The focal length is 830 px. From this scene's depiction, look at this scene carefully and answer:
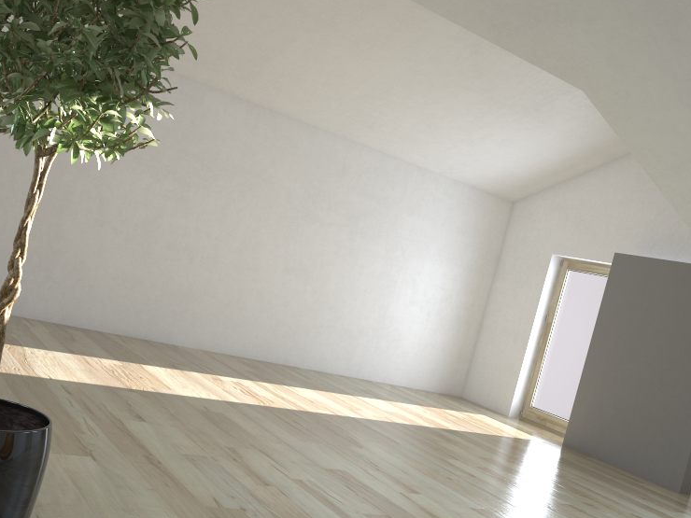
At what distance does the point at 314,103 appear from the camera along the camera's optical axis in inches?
361

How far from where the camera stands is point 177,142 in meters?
8.91

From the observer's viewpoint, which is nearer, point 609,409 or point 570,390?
point 609,409

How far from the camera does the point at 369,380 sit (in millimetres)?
10438

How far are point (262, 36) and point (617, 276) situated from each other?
4.53 metres

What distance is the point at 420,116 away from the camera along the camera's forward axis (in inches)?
365

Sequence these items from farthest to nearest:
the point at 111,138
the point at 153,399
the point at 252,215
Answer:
1. the point at 252,215
2. the point at 153,399
3. the point at 111,138

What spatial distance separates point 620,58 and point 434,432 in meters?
4.05

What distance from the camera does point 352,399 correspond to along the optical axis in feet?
27.8

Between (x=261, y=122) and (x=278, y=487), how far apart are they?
5.60 m

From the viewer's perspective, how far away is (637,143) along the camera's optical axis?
5.50 metres

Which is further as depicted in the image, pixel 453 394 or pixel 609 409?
pixel 453 394

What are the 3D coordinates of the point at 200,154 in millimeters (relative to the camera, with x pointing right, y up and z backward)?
(-1533, 1102, -9039)

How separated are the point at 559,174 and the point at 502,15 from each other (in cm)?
546

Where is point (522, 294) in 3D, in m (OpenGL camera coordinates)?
(2.31, -0.46, -10.70)

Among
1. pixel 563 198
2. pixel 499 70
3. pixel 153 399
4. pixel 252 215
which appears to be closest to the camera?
pixel 153 399

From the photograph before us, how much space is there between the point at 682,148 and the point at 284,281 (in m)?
5.39

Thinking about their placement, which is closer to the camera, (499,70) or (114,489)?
(114,489)

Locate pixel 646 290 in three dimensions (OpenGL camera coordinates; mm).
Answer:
(3214, -335, -8643)

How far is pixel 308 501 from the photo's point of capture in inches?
172

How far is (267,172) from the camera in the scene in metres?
9.44

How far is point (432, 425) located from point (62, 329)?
3.73 meters

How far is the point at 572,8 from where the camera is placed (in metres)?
4.72
